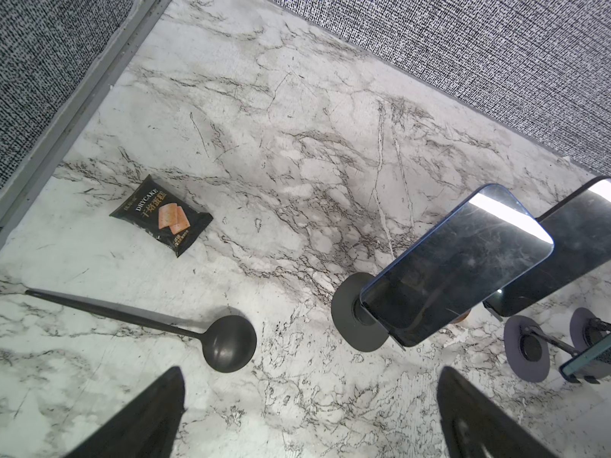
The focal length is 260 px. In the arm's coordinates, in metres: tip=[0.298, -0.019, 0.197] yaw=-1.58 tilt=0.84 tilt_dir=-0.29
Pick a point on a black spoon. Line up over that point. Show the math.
Black spoon: pixel (230, 342)
Going straight down, the gripper lands at: (253, 346)
Error right in the picture ≈ -0.023 m
Error up in the picture ≈ 0.004 m
Picture right, in the arm's axes = (cos(yaw), sin(yaw)) = (cos(-1.58), sin(-1.58)) = (-0.009, -1.000)
Picture up, in the arm's axes = (-sin(yaw), cos(yaw)) = (1.000, -0.009)
Move = error right × picture right + error up × picture up = -0.023 × (-0.009, -1.000) + 0.004 × (1.000, -0.009) = (0.004, 0.023) m
New position = tip + move = (0.298, -0.019) + (0.004, 0.023) = (0.302, 0.004) m
Distance to move = √(0.004² + 0.023²) = 0.023 m
Lined up to begin with (within 0.02 m)? 0.023 ≥ 0.02, so no
